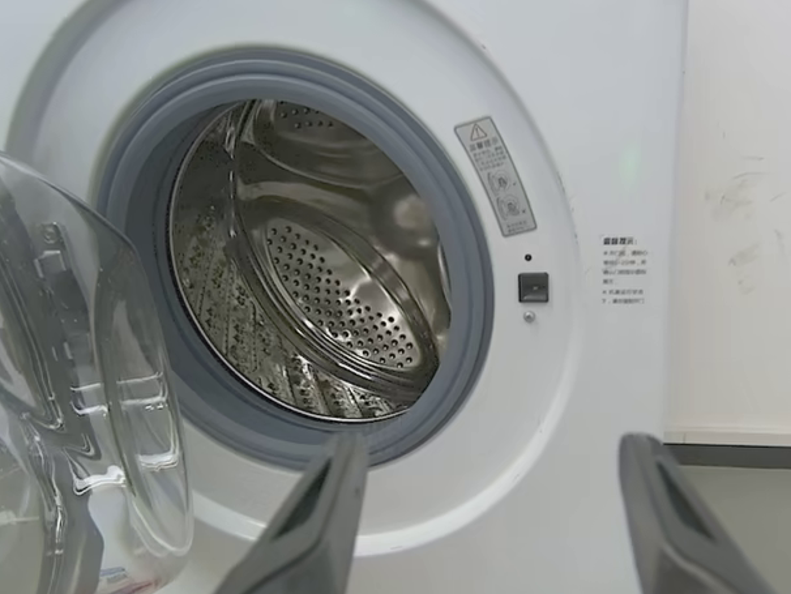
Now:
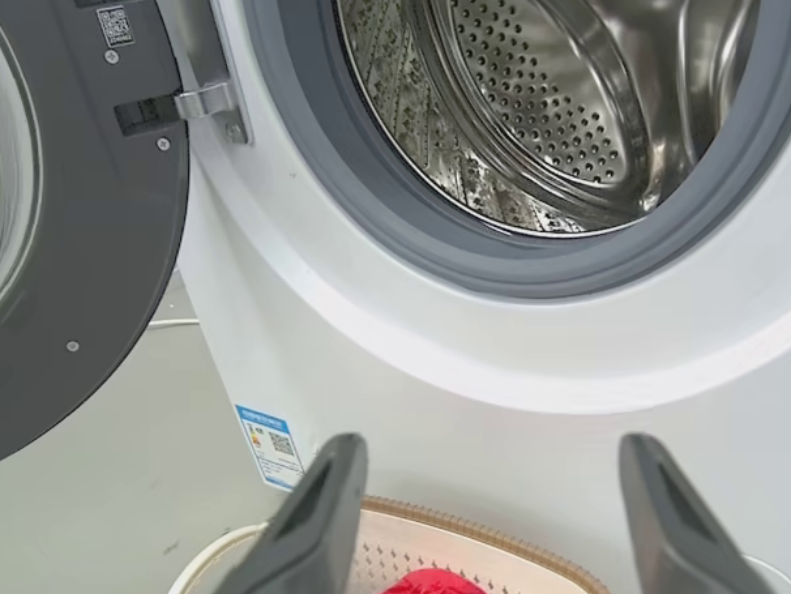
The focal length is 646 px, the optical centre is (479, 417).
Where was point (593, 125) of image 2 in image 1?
[390, 326]
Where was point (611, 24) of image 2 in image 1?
[390, 257]
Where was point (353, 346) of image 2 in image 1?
[200, 526]
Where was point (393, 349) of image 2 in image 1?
[235, 524]
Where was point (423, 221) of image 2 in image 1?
[252, 422]
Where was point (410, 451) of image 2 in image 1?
out of view
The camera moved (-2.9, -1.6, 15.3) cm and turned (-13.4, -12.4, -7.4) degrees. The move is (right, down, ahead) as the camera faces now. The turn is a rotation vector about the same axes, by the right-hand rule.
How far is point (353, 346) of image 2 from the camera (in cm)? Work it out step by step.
Same point in image 1: (200, 526)
Lens distortion: small
With the camera's turn undone = (200, 526) rotated by (13.4, 12.4, 7.4) degrees = (354, 346)
Disparity in x = 354 − 353 = 1 px, too small to triangulate
Estimated depth ≈ 51.9 cm
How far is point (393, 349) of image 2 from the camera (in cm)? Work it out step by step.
Same point in image 1: (235, 524)
Lens distortion: small
With the camera's turn undone = (235, 524) rotated by (13.4, 12.4, 7.4) degrees = (385, 348)
Disparity in x = 385 − 393 = -8 px, too small to triangulate
Estimated depth ≈ 51.1 cm
